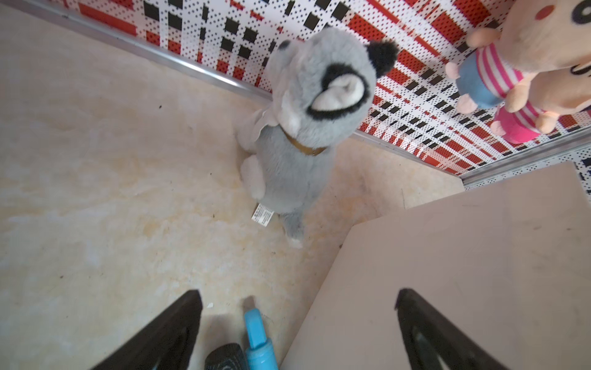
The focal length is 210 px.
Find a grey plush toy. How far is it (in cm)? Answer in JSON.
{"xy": [323, 72], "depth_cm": 17.7}
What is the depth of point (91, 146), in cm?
24.8
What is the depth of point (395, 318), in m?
0.195
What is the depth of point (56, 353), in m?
0.184
